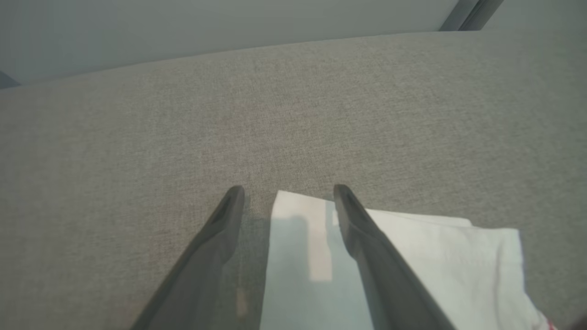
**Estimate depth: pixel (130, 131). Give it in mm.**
approximately 122 mm

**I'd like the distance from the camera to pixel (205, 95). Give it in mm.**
approximately 137 mm

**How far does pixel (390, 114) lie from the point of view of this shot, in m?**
approximately 0.146 m

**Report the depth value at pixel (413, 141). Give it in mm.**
approximately 140 mm

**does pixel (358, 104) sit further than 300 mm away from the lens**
no

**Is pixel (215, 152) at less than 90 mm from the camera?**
no

